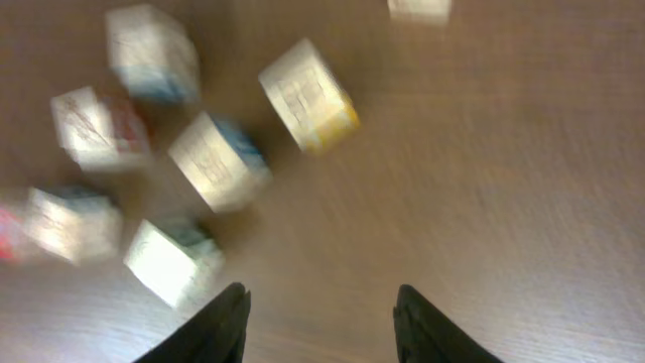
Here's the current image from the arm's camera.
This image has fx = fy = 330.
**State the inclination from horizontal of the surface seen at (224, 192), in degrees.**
62

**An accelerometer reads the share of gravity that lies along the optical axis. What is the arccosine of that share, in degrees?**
14

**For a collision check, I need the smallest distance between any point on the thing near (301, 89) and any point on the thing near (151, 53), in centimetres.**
4.1

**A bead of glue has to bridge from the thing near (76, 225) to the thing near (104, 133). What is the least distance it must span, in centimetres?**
1.2

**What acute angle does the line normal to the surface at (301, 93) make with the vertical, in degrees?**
3

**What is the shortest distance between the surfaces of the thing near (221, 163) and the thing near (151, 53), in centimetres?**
1.0

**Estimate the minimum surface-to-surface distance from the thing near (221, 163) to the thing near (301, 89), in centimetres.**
2.4

